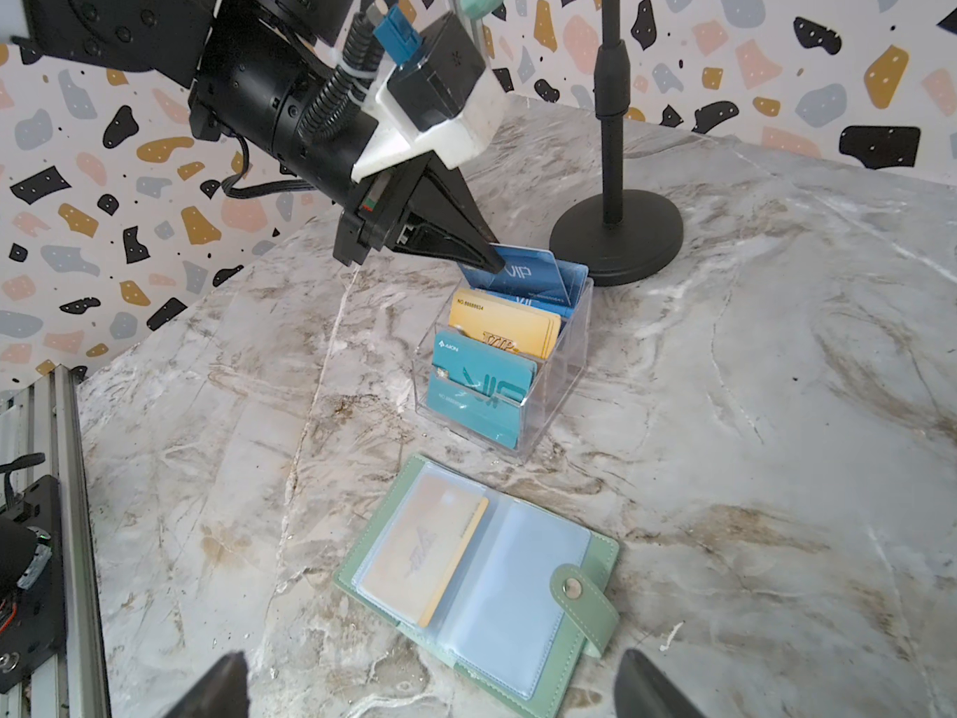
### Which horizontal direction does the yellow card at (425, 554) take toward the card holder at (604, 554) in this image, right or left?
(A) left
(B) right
B

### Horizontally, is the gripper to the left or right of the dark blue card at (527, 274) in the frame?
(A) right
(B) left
B

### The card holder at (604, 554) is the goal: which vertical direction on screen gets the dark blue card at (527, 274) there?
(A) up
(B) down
B

